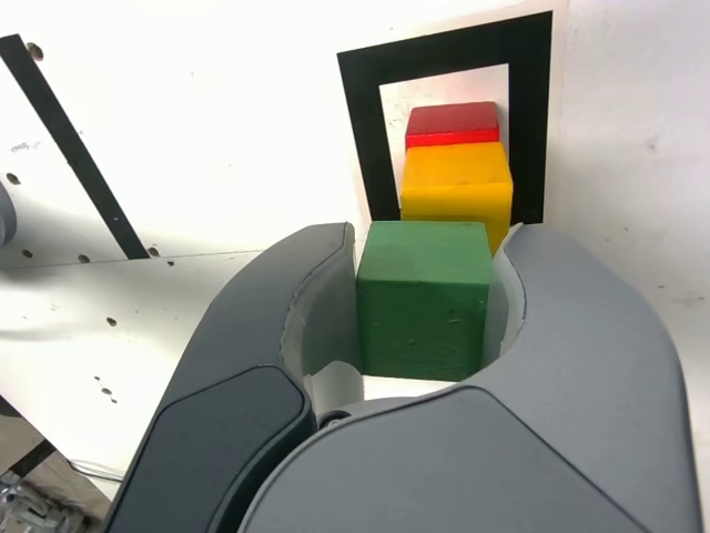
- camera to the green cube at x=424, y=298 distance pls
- 11.6 cm.
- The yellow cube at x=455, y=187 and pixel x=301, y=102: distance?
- 11.3 cm.
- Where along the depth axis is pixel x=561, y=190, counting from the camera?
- 23.2 cm.
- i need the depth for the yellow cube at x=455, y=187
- 15.6 cm.
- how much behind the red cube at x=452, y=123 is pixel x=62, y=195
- 10.5 cm.
